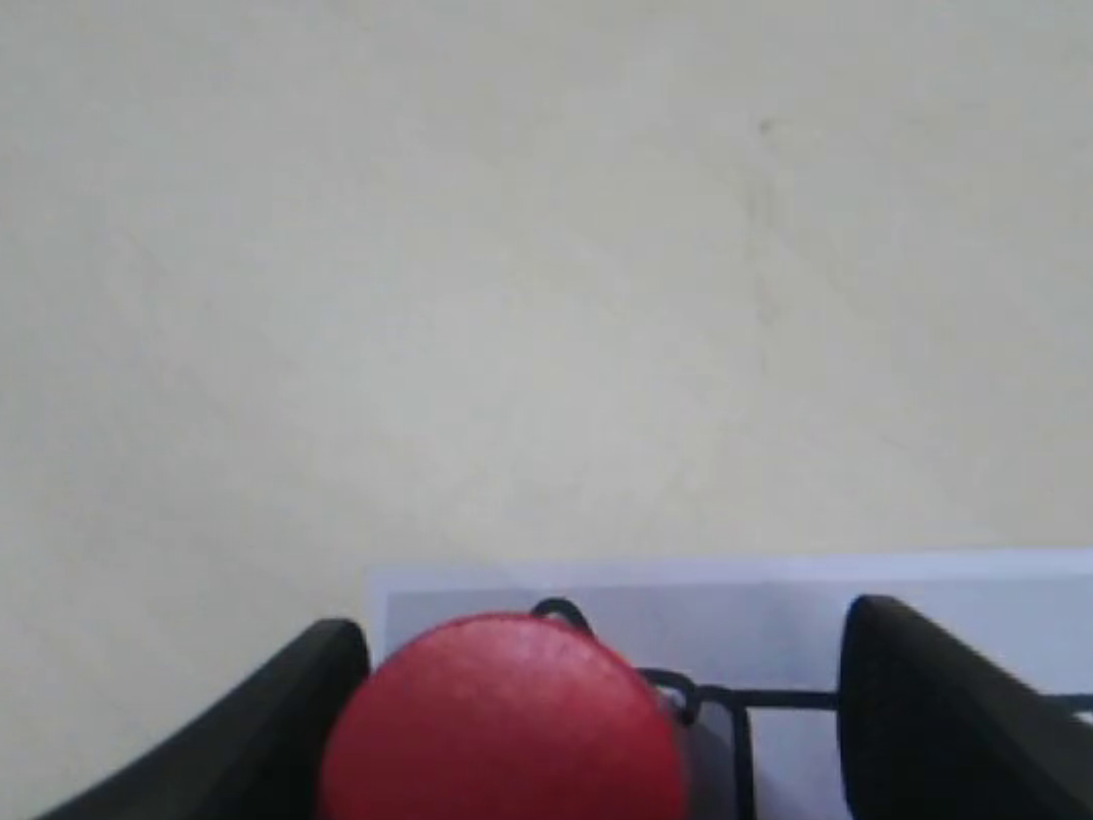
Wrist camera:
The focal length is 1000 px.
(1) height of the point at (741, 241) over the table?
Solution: About 0 centimeters
